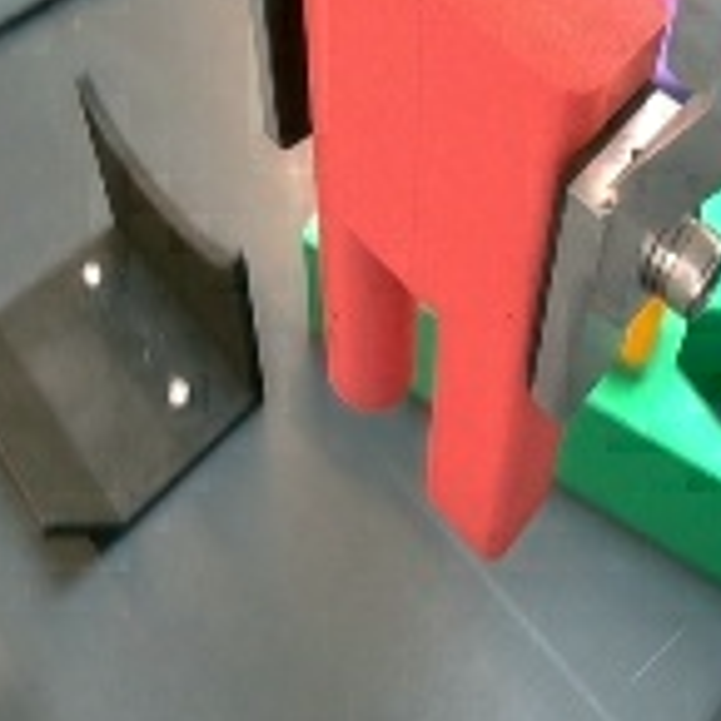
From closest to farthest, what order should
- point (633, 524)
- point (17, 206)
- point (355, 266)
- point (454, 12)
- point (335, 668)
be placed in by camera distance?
point (454, 12) → point (355, 266) → point (335, 668) → point (633, 524) → point (17, 206)

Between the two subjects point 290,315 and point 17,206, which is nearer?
point 290,315

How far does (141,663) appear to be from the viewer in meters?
0.309

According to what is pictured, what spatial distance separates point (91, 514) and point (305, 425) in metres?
0.097

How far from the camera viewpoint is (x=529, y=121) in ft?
0.353

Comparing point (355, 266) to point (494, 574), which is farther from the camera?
point (494, 574)

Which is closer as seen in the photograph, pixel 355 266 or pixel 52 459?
pixel 355 266

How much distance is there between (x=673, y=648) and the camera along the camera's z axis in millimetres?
305

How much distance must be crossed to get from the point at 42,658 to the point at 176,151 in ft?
0.750

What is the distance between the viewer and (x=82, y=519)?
12.34 inches

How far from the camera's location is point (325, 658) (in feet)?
1.011

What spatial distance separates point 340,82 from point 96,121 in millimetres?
260

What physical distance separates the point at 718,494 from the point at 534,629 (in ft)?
0.269

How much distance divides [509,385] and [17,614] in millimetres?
257

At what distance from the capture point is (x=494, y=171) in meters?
0.117

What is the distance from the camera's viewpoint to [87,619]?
12.52 inches

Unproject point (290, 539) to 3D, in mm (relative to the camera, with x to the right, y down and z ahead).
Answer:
(-29, 58, 333)

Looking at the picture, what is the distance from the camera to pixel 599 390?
0.997ft

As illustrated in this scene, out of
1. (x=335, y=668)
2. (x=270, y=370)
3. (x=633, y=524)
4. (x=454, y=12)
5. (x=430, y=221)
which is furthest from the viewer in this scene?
(x=270, y=370)

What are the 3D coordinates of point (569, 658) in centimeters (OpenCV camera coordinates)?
(8.4, 8.9, 30.5)

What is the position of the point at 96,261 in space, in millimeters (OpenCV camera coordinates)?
(-134, -38, 402)

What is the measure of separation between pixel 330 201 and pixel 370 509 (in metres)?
0.196

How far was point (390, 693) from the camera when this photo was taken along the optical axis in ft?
0.986
